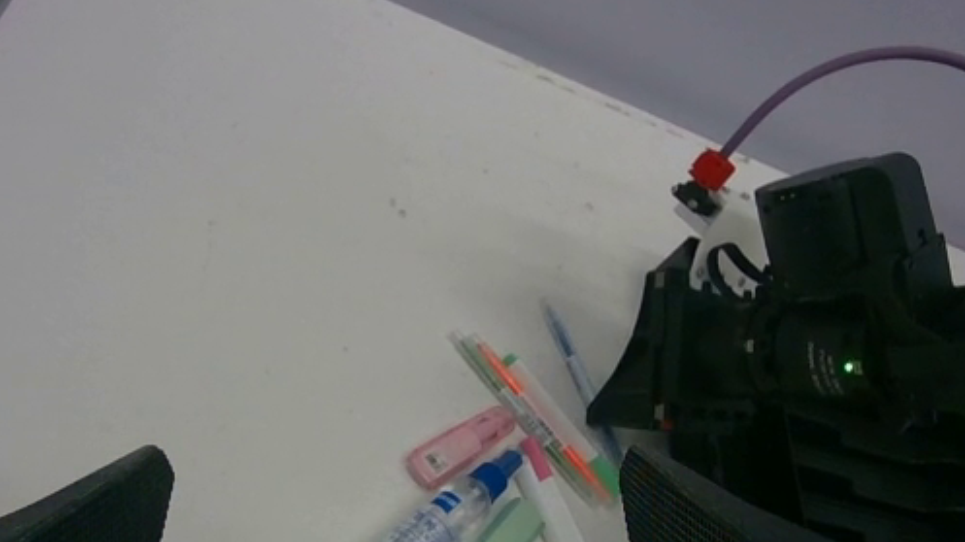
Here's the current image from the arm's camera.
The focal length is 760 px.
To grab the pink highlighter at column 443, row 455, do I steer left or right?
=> Right
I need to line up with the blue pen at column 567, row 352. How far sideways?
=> 114 mm to the right
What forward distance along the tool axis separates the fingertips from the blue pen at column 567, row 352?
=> 307 mm
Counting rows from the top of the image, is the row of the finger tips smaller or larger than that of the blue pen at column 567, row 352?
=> Larger
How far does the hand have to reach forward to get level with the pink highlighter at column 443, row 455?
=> 197 mm
